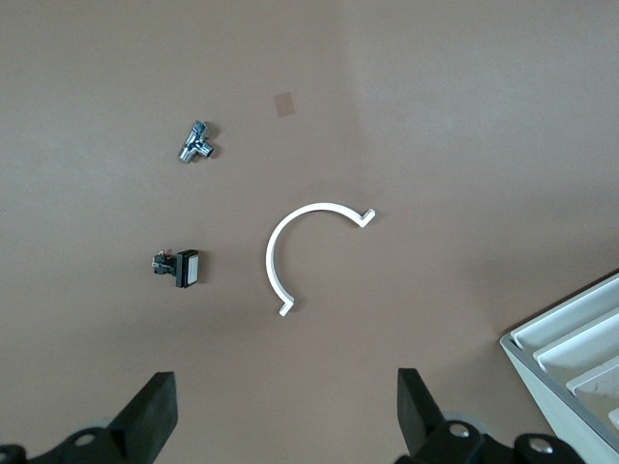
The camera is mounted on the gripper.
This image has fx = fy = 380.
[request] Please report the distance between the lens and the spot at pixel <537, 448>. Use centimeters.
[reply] 9.4 centimeters
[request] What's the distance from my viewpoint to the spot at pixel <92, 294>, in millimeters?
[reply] 561 millimeters
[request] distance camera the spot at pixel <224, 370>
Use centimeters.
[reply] 57.3 centimeters
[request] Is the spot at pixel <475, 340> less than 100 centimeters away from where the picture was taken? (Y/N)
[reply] Y
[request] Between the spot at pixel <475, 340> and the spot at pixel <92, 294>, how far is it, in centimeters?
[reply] 57.8 centimeters
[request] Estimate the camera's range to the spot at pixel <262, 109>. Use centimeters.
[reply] 51.2 centimeters
